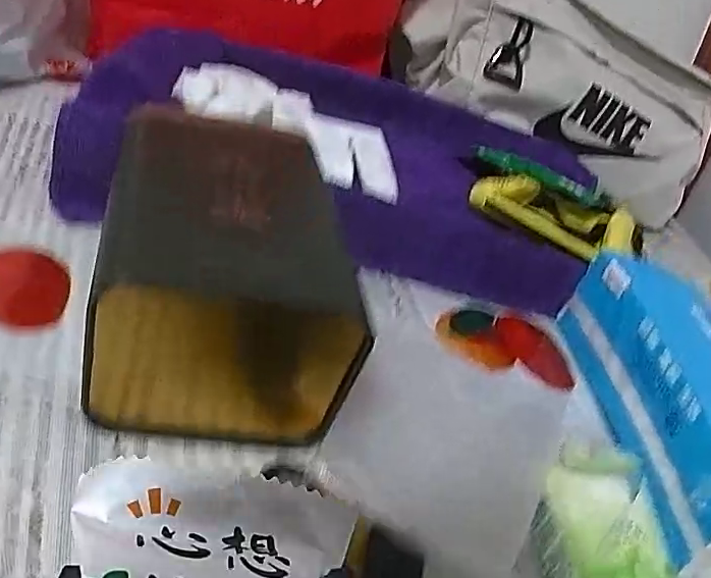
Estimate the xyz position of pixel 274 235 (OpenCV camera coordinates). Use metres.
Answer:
(-0.024, -0.016, 0.187)

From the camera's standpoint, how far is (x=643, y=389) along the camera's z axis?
0.273m

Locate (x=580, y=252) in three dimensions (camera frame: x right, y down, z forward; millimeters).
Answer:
(134, -26, 358)

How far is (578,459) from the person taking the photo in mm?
220

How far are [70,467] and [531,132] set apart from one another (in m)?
0.461

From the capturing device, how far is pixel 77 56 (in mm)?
409

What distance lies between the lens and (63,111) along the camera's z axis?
0.238 m

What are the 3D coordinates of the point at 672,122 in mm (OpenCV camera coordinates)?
(314, -173, 543)

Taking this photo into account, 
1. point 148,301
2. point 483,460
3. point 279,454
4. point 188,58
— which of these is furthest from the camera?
point 188,58

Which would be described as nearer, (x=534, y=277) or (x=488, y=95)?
(x=534, y=277)

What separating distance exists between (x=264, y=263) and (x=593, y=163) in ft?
1.448

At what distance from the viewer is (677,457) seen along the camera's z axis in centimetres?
24.4

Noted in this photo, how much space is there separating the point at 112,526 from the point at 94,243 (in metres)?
0.182

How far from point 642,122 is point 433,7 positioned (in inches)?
8.23

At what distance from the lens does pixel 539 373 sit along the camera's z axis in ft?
0.988

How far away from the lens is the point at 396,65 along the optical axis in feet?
1.790

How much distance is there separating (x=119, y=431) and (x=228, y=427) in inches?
1.39

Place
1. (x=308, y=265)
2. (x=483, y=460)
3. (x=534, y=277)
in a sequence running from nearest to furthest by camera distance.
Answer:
1. (x=308, y=265)
2. (x=483, y=460)
3. (x=534, y=277)

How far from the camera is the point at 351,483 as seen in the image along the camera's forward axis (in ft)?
0.667

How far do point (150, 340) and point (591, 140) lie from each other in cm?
46.5

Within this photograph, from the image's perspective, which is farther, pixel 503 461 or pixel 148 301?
pixel 503 461

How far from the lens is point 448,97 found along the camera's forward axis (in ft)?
1.652

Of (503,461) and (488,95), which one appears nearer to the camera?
(503,461)
